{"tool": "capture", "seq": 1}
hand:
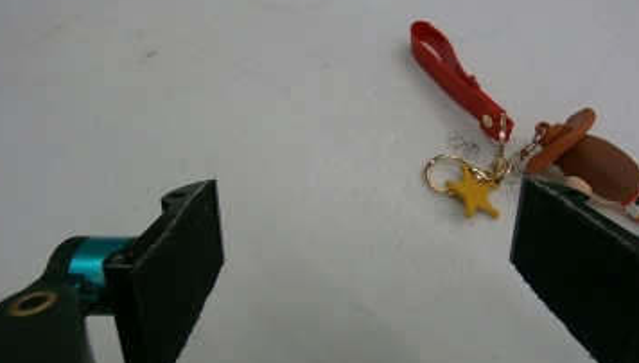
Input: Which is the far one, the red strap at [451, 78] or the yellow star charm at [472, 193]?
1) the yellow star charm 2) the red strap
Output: 2) the red strap
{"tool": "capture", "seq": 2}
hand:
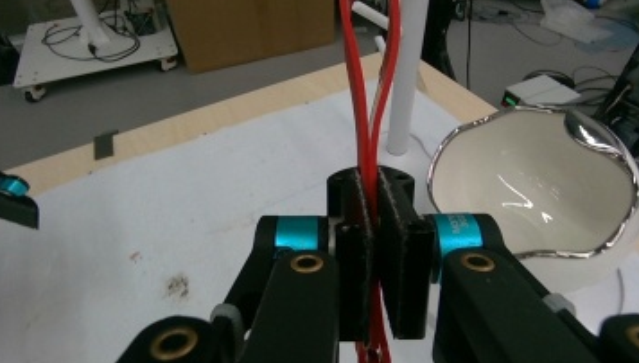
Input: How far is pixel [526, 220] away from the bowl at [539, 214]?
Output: 0.010 m
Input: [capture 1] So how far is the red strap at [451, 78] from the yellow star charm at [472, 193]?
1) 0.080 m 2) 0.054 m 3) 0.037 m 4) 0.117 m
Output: 1) 0.080 m
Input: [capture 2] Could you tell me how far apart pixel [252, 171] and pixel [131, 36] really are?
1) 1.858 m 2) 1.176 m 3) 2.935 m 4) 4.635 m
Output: 1) 1.858 m
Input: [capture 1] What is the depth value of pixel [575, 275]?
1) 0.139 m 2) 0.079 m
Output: 2) 0.079 m
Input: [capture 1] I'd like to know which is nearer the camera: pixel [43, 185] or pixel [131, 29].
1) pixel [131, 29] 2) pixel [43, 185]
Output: 2) pixel [43, 185]
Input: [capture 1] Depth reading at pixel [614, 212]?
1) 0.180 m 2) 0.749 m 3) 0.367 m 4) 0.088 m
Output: 1) 0.180 m
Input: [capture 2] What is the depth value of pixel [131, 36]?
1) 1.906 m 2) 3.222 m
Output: 1) 1.906 m
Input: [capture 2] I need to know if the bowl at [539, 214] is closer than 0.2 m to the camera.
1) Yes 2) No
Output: 2) No
